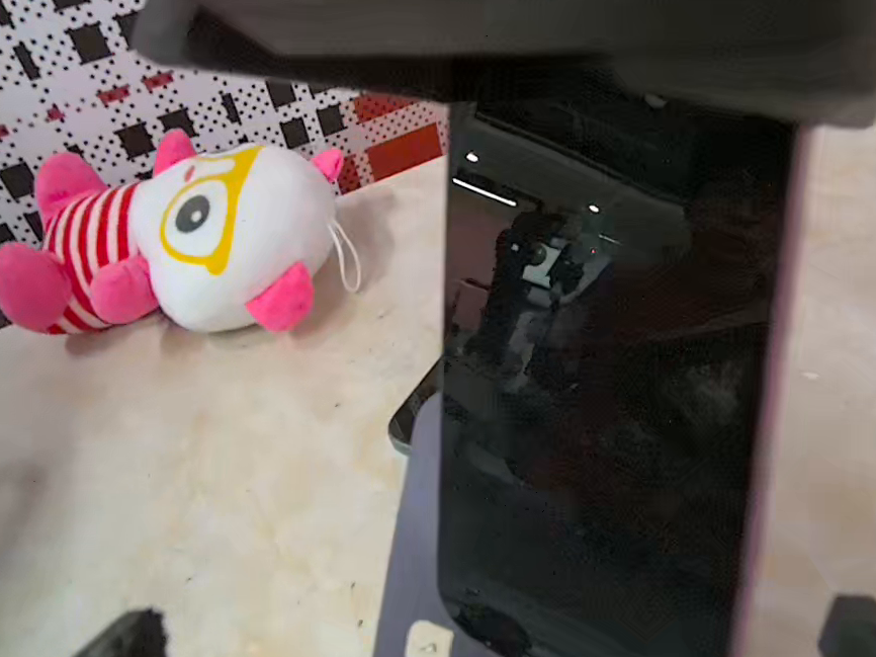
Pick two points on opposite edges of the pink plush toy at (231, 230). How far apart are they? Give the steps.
Actual span ≈ 17.9 cm
Endpoints: (45, 232), (340, 230)
Span in the image = sqrt((340 - 45)^2 + (232 - 230)^2) = 295 px
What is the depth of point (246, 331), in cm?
41.0
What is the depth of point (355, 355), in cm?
37.8
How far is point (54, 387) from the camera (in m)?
0.395
